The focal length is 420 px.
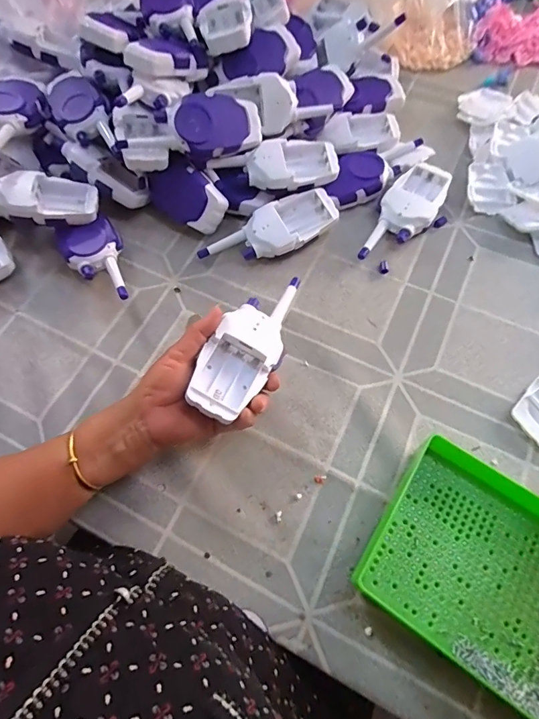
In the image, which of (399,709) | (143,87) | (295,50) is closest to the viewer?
(399,709)

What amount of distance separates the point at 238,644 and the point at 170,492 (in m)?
0.133

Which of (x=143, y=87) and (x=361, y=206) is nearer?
(x=143, y=87)

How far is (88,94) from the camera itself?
45.7 cm

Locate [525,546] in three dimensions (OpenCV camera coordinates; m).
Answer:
(0.214, 0.156, 0.366)

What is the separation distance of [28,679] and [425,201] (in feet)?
1.782

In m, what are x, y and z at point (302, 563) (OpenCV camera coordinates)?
(0.027, 0.173, 0.362)

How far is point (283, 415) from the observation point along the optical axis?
416mm

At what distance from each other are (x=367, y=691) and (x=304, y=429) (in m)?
0.205

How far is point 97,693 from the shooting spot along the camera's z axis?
19.4 cm

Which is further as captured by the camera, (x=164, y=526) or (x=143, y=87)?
(x=143, y=87)

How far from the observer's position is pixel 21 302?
0.443 m

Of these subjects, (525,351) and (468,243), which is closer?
(525,351)

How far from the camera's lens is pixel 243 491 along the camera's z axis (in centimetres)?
38.6

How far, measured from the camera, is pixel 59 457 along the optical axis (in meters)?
0.331

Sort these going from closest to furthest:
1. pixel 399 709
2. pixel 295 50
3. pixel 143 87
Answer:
pixel 399 709 < pixel 143 87 < pixel 295 50

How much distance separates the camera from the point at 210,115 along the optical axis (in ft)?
1.445

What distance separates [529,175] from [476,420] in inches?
12.38

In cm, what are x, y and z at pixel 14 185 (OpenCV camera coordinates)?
(-27.0, -18.4, 42.1)

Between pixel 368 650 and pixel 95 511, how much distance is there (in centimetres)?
24.9

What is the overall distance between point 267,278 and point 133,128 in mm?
227

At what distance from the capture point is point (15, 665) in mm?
188

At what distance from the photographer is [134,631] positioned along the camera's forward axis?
230 millimetres
